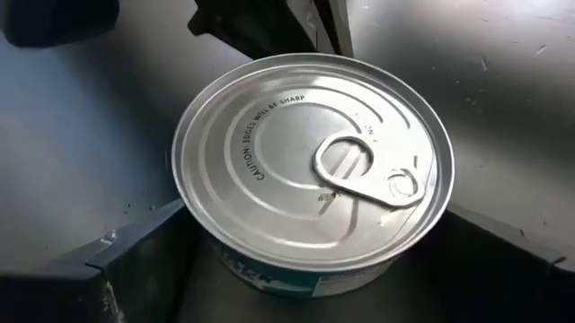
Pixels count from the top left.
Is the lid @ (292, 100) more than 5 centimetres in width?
Yes.
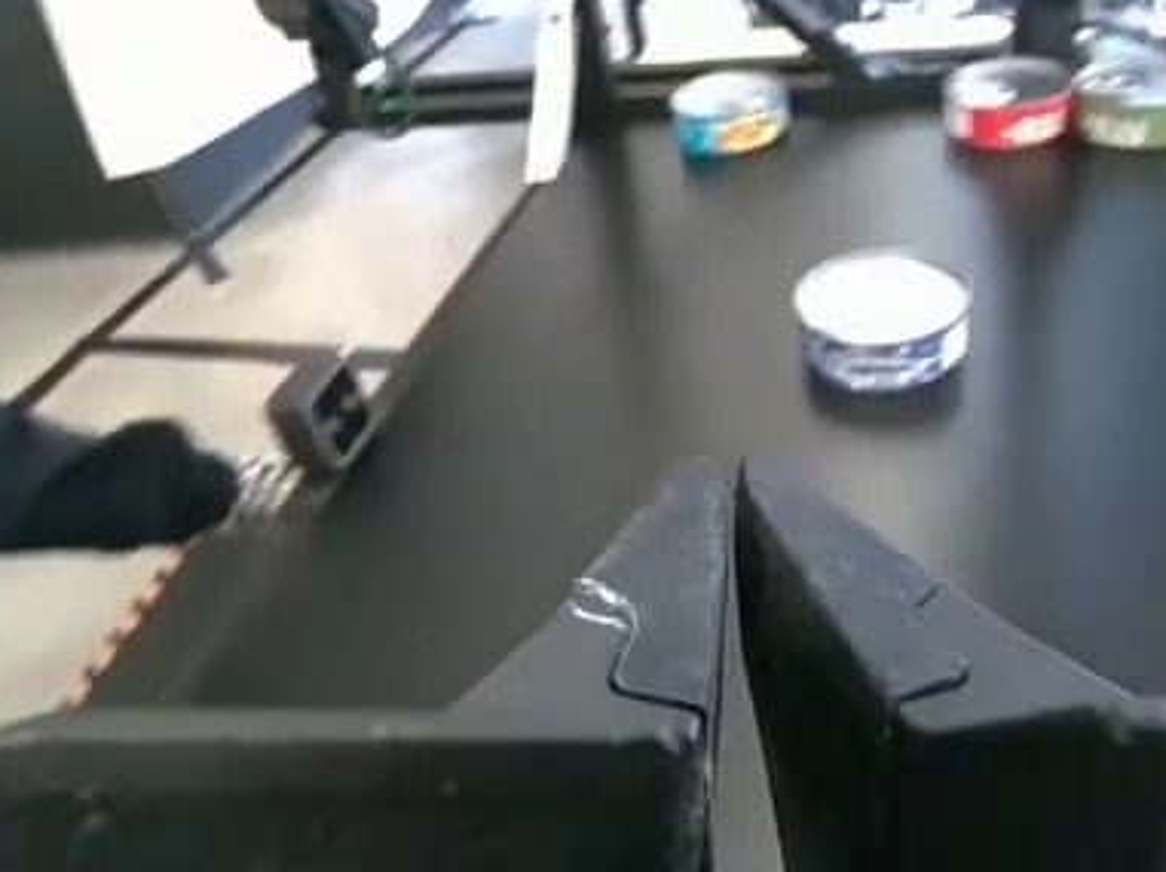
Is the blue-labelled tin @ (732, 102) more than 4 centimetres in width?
Yes.
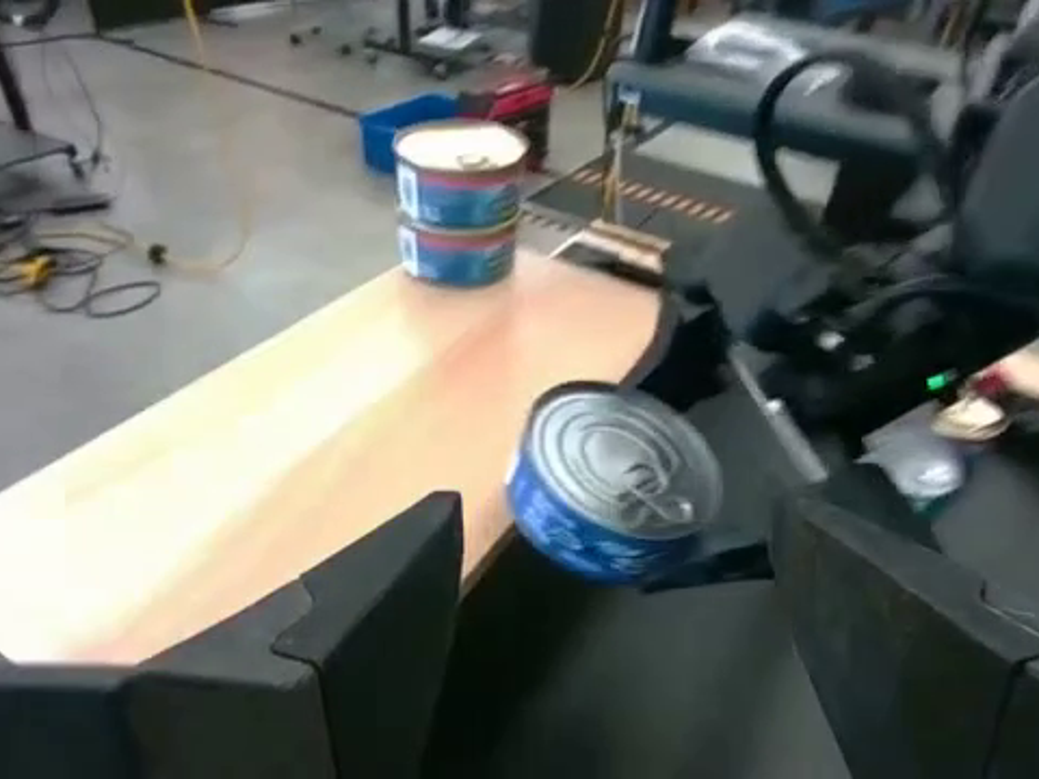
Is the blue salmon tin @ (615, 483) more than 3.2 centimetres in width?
Yes.
